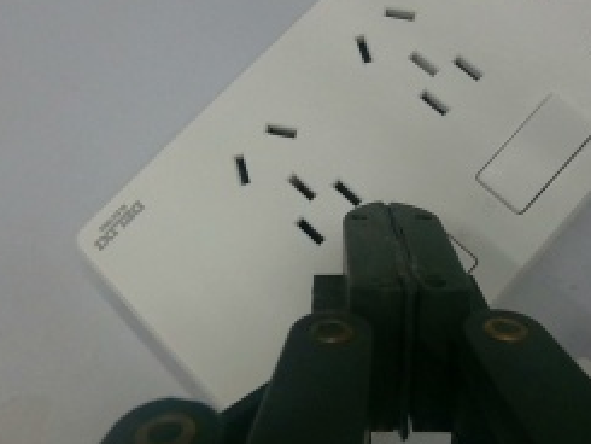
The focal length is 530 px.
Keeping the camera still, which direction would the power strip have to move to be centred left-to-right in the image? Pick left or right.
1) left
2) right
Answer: 1) left
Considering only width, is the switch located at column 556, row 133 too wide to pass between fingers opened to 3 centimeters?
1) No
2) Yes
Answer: 1) No
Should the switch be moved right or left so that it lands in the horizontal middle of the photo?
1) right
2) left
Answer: 2) left
